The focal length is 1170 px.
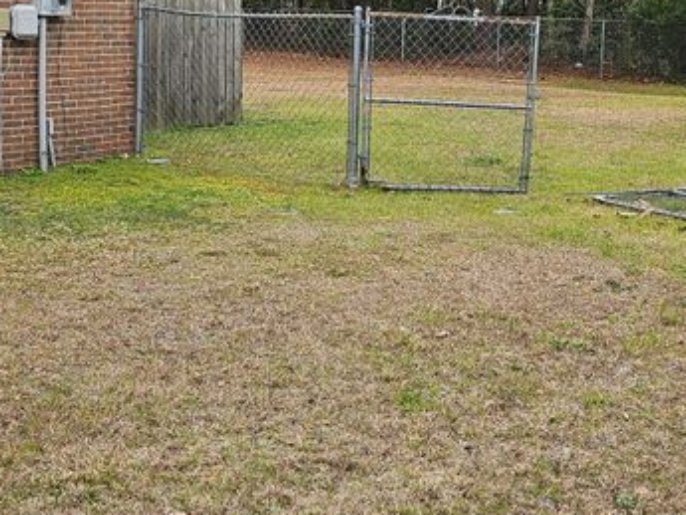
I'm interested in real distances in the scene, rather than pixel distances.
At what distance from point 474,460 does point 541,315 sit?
1907mm

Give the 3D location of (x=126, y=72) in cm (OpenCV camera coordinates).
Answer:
(-192, -165, 1037)

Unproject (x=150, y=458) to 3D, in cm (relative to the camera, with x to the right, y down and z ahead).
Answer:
(-62, 64, 382)

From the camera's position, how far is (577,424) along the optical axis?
4166 millimetres

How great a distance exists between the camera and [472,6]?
105 feet

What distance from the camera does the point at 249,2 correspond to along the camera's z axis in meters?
33.6

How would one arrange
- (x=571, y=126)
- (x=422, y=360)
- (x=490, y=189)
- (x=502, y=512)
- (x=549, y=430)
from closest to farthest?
(x=502, y=512) → (x=549, y=430) → (x=422, y=360) → (x=490, y=189) → (x=571, y=126)

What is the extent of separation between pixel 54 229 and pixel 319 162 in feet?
12.7

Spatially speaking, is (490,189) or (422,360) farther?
(490,189)

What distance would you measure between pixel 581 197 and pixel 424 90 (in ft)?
34.1

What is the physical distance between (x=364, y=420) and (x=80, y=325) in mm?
1728

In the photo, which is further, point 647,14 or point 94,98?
point 647,14

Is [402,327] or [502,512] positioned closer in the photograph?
[502,512]

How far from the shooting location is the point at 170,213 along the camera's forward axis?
26.6ft

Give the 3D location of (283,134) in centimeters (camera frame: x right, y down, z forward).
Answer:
(-65, -137, 1289)

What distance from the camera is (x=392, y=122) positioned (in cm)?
1494

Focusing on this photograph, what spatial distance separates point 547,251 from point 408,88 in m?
13.0

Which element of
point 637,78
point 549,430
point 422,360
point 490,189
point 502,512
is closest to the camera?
point 502,512

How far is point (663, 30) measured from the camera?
24.8 meters

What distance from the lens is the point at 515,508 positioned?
137 inches

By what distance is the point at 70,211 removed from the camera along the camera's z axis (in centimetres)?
803

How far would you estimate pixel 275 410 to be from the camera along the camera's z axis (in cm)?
428

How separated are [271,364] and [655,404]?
151 cm
